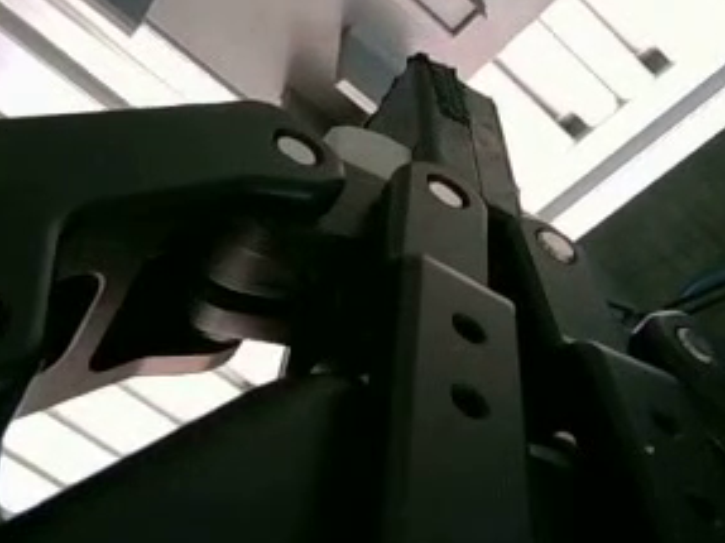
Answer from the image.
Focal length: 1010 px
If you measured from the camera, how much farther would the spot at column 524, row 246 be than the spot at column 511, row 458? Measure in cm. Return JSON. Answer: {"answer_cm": 3.7}
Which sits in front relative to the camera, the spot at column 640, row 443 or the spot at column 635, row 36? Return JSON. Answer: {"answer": "spot at column 640, row 443"}
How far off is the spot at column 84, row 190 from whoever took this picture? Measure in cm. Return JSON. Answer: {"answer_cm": 9.6}
